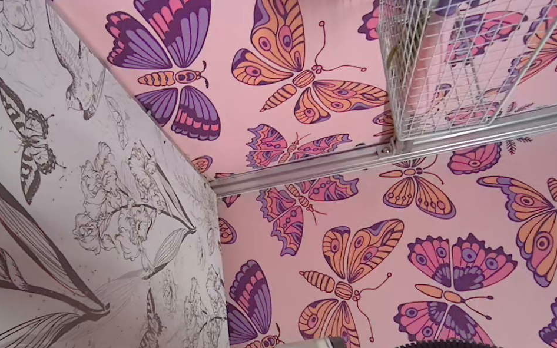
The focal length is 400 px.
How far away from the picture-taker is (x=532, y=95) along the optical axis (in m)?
0.85

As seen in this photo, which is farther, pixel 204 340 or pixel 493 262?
pixel 493 262

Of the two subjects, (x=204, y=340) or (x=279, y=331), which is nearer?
(x=204, y=340)

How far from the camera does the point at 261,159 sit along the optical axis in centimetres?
89.8

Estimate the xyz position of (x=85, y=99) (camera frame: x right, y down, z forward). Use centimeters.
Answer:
(-21.4, -7.7, 40.7)

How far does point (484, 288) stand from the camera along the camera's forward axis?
0.82 metres

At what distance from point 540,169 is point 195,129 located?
649 mm

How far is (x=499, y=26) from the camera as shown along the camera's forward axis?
0.66m

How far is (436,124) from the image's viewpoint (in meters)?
0.89

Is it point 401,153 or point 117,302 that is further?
point 401,153

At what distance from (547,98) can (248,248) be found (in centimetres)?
61.6

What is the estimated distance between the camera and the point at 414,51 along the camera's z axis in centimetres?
37.3

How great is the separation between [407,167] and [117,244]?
67.5 centimetres

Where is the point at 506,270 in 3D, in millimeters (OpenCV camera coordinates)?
(394, 167, 828)

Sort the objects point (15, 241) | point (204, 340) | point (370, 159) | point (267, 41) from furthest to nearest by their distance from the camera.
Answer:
1. point (370, 159)
2. point (204, 340)
3. point (267, 41)
4. point (15, 241)

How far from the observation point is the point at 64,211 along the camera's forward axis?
1.094 ft

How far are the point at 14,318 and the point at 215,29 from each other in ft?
1.31

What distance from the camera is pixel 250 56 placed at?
0.59 m

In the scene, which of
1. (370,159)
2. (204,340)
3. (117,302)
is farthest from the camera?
(370,159)

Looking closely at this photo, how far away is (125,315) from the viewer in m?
0.41

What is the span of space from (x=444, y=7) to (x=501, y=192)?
660 mm

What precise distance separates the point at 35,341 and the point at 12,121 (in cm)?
16.7

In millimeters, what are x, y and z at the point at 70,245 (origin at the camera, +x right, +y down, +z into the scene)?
(-193, 62, 334)
